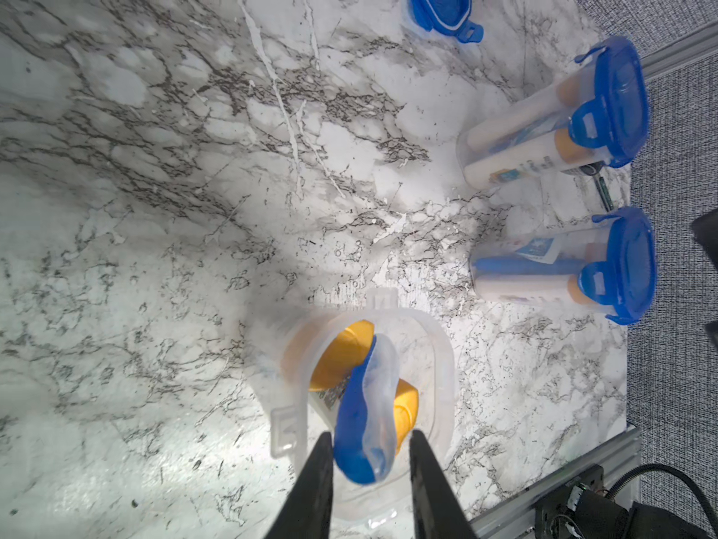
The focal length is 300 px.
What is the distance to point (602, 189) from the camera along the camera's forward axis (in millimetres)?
516

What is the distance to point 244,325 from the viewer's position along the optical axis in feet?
0.713

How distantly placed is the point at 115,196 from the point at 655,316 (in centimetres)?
86.8

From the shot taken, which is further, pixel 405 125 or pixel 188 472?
pixel 405 125

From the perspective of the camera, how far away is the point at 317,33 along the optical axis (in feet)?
0.812

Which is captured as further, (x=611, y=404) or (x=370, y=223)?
(x=611, y=404)

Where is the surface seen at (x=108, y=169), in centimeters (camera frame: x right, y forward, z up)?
(-14.6, 18.0, 5.4)

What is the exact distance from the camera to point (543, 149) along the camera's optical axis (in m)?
0.261

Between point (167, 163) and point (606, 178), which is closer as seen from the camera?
point (167, 163)

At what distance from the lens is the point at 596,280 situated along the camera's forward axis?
0.229m

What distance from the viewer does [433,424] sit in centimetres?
31.1

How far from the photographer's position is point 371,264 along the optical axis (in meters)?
0.274

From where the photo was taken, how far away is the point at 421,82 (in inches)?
12.06

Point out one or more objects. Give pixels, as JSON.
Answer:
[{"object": "blue toothbrush", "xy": [364, 406]}]

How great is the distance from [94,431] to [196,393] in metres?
0.052

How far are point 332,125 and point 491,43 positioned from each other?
25.6 centimetres

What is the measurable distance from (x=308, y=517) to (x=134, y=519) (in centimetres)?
19.9

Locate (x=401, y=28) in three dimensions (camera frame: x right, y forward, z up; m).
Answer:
(0.042, 0.294, 0.218)
